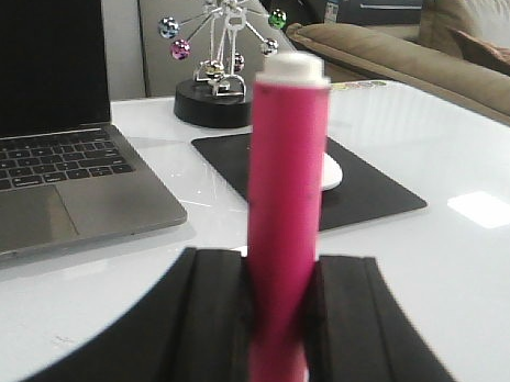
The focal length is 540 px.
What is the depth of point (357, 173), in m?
0.555
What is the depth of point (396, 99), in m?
0.816
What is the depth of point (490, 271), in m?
0.422
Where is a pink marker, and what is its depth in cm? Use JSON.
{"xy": [291, 90], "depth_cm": 9.4}
